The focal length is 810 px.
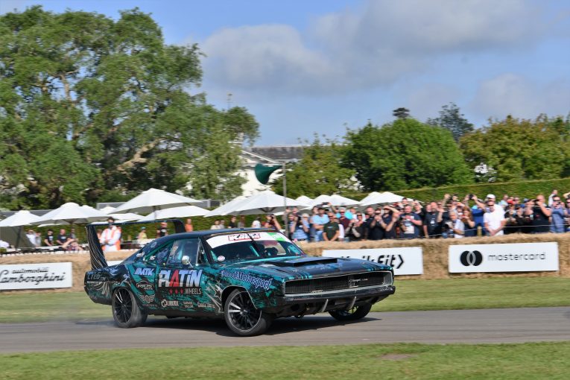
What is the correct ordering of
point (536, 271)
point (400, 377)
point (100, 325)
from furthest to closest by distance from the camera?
point (536, 271) → point (100, 325) → point (400, 377)

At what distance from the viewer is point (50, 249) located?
3039 centimetres

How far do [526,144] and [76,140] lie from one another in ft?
112

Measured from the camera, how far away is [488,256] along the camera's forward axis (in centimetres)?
1809

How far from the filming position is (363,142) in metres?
63.5

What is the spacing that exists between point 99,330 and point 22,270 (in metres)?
10.3

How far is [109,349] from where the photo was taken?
10.1 metres

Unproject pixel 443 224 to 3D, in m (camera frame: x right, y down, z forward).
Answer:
(3.90, 0.85, 19.78)

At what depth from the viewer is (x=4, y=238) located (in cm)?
3869

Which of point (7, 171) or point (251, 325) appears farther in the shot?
point (7, 171)

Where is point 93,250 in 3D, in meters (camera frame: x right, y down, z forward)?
(-3.37, 1.07, 14.17)

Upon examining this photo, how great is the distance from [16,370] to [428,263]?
1195 centimetres

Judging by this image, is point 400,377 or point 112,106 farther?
point 112,106

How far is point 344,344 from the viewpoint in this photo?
9289mm

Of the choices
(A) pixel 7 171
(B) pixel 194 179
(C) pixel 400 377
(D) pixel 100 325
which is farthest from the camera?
(B) pixel 194 179

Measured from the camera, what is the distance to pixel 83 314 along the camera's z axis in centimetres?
1599

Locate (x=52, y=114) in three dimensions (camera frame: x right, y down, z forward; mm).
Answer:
(-15310, -4981, 53062)

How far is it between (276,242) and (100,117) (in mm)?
42624

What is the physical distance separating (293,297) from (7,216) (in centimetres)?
4014

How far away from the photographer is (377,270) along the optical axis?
11070 millimetres

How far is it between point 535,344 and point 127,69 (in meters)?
47.9

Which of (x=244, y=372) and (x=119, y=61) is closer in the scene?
(x=244, y=372)

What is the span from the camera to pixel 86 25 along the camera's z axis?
54750mm
